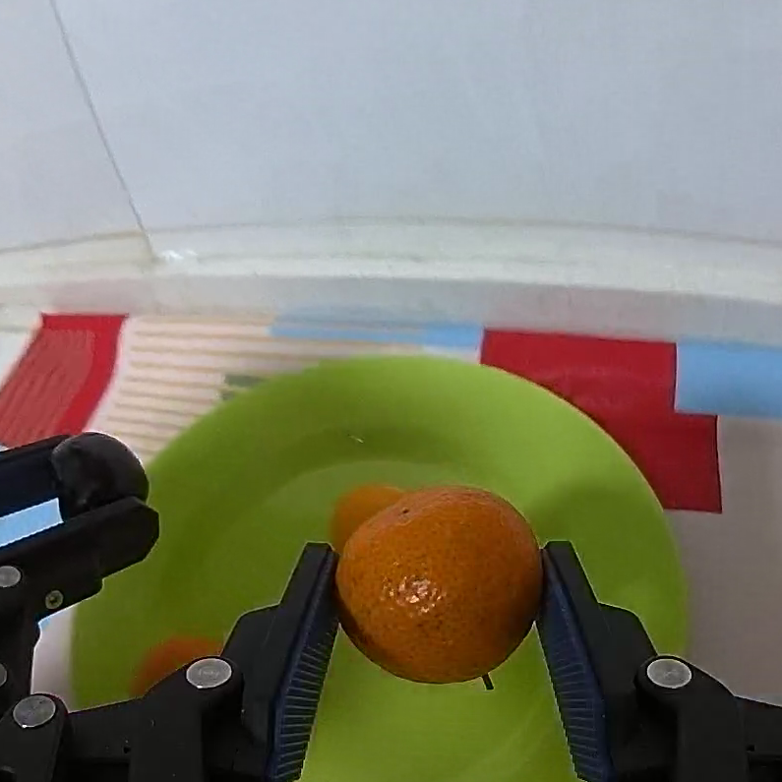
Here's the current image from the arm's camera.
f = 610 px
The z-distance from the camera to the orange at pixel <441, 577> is 9.6 centimetres.
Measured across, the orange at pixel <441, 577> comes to 3.6 centimetres.
